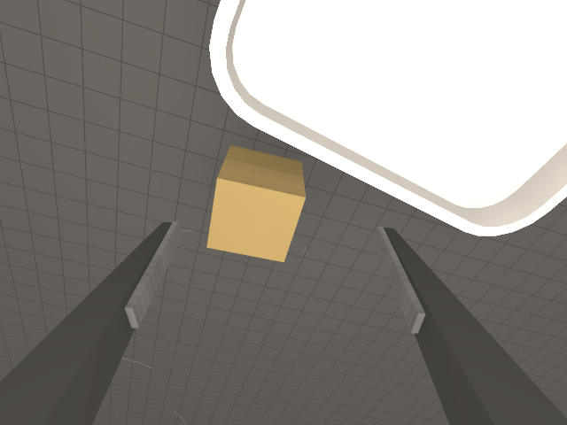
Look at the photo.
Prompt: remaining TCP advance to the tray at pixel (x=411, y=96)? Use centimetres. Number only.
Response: 2.8

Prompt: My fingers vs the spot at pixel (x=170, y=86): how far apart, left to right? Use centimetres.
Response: left 4.1

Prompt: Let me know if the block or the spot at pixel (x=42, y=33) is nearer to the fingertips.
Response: block

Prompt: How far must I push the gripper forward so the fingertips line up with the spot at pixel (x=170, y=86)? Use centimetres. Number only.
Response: 3.2

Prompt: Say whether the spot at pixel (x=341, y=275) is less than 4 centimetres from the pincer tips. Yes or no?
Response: no

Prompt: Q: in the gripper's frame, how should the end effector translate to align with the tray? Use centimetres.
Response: right 5.0, then up 4.1

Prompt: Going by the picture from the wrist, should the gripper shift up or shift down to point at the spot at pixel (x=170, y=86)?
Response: up

